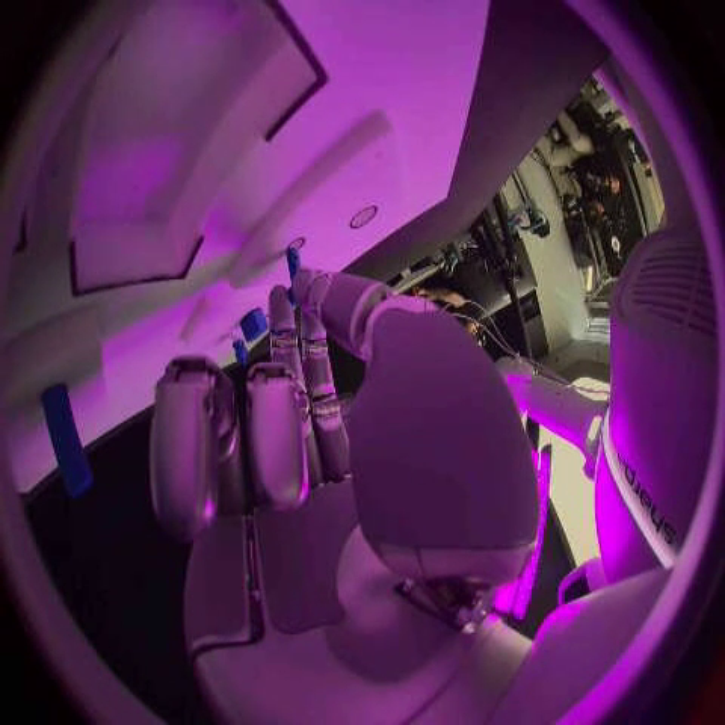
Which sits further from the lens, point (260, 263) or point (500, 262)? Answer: point (500, 262)
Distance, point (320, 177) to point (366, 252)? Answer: approx. 16.7 cm
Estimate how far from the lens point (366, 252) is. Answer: approx. 23.5 cm
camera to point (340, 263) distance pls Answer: approx. 21.0 cm
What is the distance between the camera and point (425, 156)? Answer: approx. 10.0 cm
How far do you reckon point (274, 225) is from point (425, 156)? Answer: approx. 9.9 cm
